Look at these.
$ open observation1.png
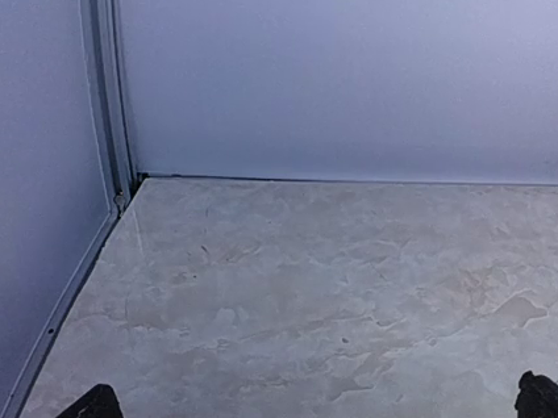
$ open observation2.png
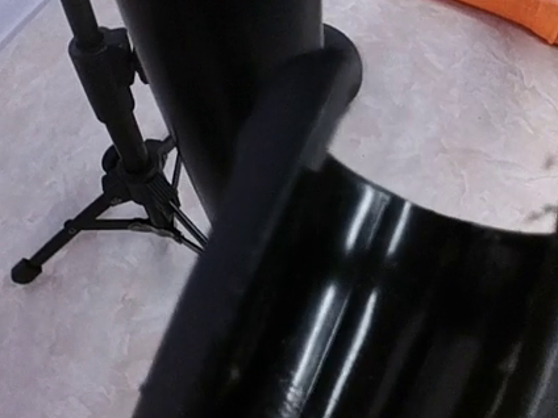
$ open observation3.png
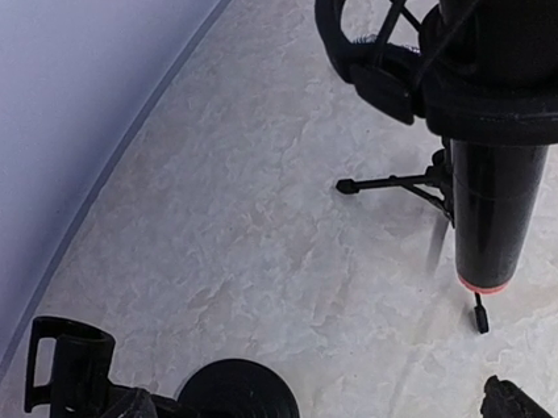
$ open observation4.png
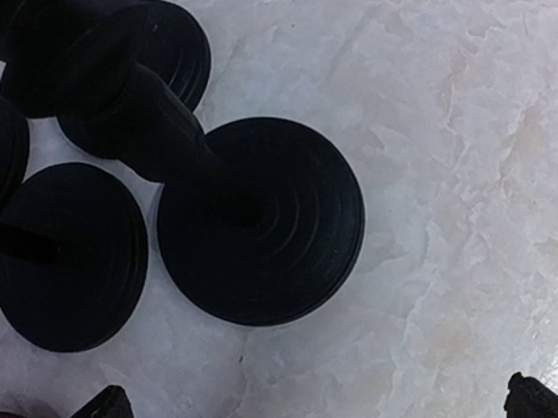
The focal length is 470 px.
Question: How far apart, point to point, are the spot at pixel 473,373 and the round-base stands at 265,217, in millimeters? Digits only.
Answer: 130

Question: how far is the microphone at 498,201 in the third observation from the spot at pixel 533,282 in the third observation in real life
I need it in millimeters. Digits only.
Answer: 241

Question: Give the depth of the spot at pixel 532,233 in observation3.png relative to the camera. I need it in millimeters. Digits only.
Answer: 367

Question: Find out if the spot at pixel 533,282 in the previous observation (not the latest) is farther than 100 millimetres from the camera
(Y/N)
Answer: Y

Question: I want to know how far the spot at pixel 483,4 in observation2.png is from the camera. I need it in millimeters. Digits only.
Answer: 404

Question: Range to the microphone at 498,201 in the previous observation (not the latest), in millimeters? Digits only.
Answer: 158

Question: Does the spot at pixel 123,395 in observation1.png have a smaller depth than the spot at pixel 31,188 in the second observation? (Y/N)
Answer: Y

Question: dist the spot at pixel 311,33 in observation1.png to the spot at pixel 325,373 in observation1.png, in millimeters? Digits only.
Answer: 314

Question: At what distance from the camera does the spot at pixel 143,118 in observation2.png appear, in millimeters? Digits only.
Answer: 347

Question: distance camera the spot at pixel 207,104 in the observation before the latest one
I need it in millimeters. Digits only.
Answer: 558

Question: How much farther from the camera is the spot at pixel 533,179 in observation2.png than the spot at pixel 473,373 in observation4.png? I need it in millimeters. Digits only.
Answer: 109

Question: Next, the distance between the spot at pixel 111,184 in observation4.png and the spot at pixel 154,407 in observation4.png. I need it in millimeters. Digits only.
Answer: 128

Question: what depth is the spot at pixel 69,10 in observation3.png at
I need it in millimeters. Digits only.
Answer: 464

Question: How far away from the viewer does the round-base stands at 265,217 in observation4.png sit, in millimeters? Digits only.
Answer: 230

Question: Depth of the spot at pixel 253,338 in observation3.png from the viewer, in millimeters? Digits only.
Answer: 406

